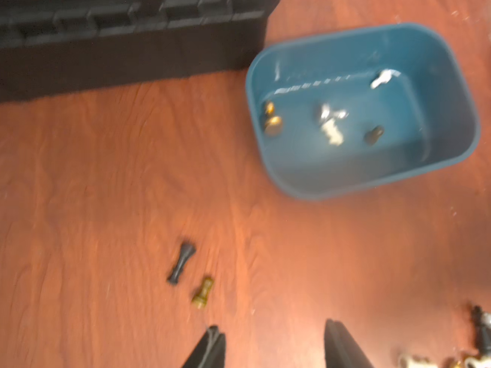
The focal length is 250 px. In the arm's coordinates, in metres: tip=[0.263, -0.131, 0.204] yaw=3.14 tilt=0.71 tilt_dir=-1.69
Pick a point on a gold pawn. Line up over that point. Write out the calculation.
Gold pawn: at (203, 292)
Spot straight below the gripper: (260, 276)
Offset right in the picture ≈ -0.062 m
Offset up in the picture ≈ -0.014 m
Picture right, in the arm's axes = (cos(yaw), sin(yaw)) = (cos(3.14), sin(3.14)) = (-1.000, 0.002)
Picture up, in the arm's axes = (-sin(yaw), cos(yaw)) = (-0.002, -1.000)
Move = offset right × picture right + offset up × picture up = -0.062 × (-1.000, 0.002) + (-0.014) × (-0.002, -1.000) = (0.062, 0.014) m
Target = tip + move = (0.263, -0.131) + (0.062, 0.014) = (0.325, -0.117) m
Length of the move = √(0.062² + 0.014²) = 0.064 m
Lined up before moving (within 0.02 m)? 0.064 ≥ 0.02, so no
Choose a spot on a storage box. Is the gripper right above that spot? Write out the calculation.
Storage box: at (313, 181)
Spot straight below the gripper: (260, 276)
Offset right in the picture ≈ 0.063 m
Offset up in the picture ≈ 0.104 m
Picture right, in the arm's axes = (cos(yaw), sin(yaw)) = (cos(3.14), sin(3.14)) = (-1.000, 0.002)
Picture up, in the arm's axes = (-sin(yaw), cos(yaw)) = (-0.002, -1.000)
Move = offset right × picture right + offset up × picture up = 0.063 × (-1.000, 0.002) + 0.104 × (-0.002, -1.000) = (-0.063, -0.104) m
Target = tip + move = (0.263, -0.131) + (-0.063, -0.104) = (0.200, -0.235) m
Length of the move = √((-0.063)² + (-0.104)²) = 0.122 m
Lined up (within 0.02 m)? 0.122 ≥ 0.02, so no
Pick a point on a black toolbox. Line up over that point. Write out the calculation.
Black toolbox: at (79, 55)
Spot straight below the gripper: (260, 276)
Offset right in the picture ≈ -0.186 m
Offset up in the picture ≈ 0.206 m
Picture right, in the arm's axes = (cos(yaw), sin(yaw)) = (cos(3.14), sin(3.14)) = (-1.000, 0.002)
Picture up, in the arm's axes = (-sin(yaw), cos(yaw)) = (-0.002, -1.000)
Move = offset right × picture right + offset up × picture up = -0.186 × (-1.000, 0.002) + 0.206 × (-0.002, -1.000) = (0.186, -0.206) m
Target = tip + move = (0.263, -0.131) + (0.186, -0.206) = (0.449, -0.337) m
Length of the move = √(0.186² + (-0.206)²) = 0.278 m
Lined up before moving (within 0.02 m)? 0.278 ≥ 0.02, so no
